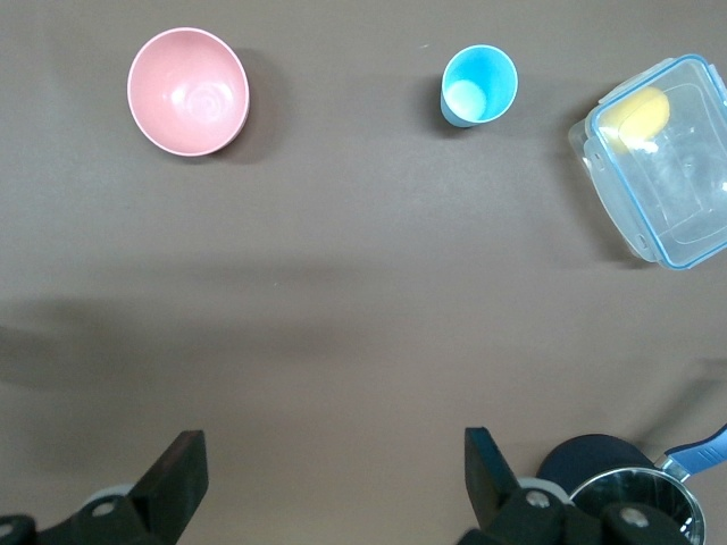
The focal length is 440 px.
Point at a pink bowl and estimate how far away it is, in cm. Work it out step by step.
Location: (187, 91)
Endpoints: (188, 28), (188, 156)
Size in pixels = 156 - 28 = 128 px
Physical size ~ 13.5 cm
Distance from the camera = focal length * physical size / size in pixels = 440 * 13.5 / 128 = 46.4 cm
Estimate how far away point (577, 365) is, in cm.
56.2
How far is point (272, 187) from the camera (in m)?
0.538
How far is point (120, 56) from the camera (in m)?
0.520
